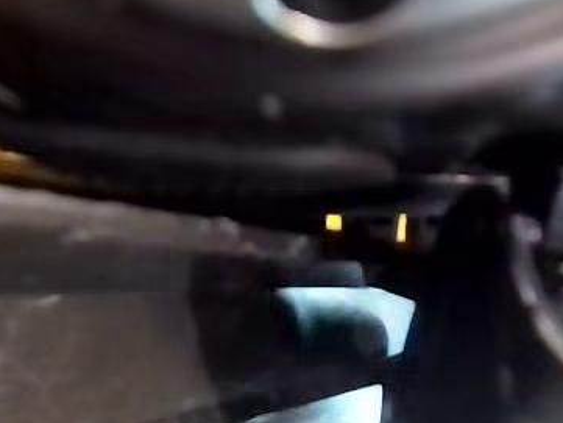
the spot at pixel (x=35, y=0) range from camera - 5.0 centimetres
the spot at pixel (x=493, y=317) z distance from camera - 5.3 centimetres
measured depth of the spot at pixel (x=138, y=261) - 7.1 centimetres
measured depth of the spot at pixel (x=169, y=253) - 7.4 centimetres
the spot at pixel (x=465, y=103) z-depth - 5.0 centimetres
